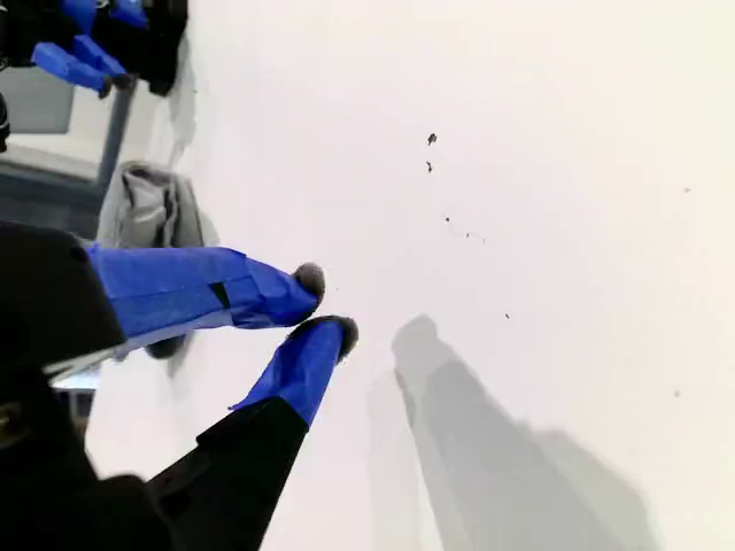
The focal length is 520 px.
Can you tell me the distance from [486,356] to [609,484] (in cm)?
4.0

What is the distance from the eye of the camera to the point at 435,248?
154mm

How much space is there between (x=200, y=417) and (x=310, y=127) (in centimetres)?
18.1

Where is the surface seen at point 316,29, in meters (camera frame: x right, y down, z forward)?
(-0.027, -0.120, 0.254)

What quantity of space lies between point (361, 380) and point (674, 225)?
107 millimetres

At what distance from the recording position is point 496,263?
13.4 cm

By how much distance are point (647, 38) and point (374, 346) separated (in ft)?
0.366

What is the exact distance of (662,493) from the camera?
0.094 meters

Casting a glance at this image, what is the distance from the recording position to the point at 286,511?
202 mm

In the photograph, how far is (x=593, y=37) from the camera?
121mm

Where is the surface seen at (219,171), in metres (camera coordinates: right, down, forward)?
(-0.104, -0.070, 0.355)

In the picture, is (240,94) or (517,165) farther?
(240,94)

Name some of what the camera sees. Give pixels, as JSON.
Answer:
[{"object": "towel", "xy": [151, 207]}]

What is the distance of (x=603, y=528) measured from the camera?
10.1 cm

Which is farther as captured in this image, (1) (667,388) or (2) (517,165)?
(2) (517,165)

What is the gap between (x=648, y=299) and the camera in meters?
0.102

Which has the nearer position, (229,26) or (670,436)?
(670,436)

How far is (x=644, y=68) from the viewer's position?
0.358 ft
